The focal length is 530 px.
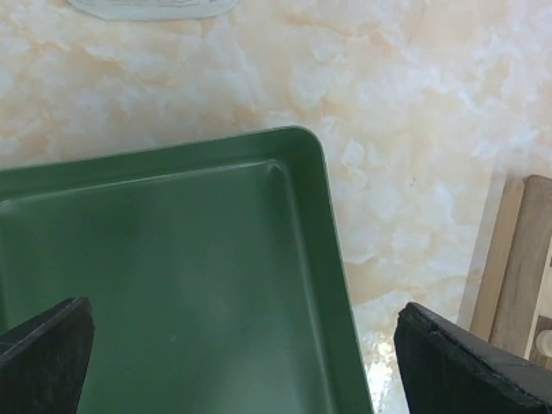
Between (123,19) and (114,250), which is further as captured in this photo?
(123,19)

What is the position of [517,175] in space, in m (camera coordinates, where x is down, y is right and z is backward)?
(-0.020, 0.158, -0.363)

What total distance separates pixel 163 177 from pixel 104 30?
9.5 cm

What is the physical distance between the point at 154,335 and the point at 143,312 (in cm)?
1.5

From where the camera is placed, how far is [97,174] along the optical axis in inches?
11.16

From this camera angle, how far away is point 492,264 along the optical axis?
342mm

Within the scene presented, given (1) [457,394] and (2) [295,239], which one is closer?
(1) [457,394]

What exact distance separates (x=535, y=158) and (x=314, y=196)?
172 mm

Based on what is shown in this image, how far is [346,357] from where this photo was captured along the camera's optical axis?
0.283m

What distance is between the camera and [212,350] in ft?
0.990

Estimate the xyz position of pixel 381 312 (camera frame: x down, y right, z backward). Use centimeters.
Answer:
(6.6, 6.5, -33.0)

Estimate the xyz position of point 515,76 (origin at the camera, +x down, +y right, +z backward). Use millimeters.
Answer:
(-86, 160, -374)

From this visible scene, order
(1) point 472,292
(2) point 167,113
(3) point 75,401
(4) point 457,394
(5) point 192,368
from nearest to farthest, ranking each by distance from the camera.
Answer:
(4) point 457,394
(3) point 75,401
(5) point 192,368
(2) point 167,113
(1) point 472,292

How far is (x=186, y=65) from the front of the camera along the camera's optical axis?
0.325 meters

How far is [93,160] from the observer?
0.858 feet

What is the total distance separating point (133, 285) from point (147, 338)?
3.1 centimetres

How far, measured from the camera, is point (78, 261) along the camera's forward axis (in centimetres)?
29.3

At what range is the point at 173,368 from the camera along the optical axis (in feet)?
0.970

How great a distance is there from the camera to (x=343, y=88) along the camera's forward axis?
1.132 ft

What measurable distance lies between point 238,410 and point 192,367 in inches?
1.47

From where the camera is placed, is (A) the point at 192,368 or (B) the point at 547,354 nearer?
(A) the point at 192,368

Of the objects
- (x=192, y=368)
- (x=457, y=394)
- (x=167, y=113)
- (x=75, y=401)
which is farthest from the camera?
(x=167, y=113)

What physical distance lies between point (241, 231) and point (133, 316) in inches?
3.15
